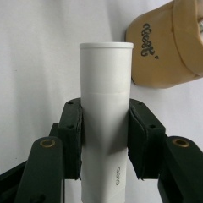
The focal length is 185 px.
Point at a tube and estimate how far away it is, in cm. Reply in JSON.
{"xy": [105, 80], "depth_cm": 8.1}
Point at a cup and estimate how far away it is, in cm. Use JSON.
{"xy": [172, 51], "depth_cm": 15.3}
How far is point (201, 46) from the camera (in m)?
0.14
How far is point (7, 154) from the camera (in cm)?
12.1
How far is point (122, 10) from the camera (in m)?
0.21
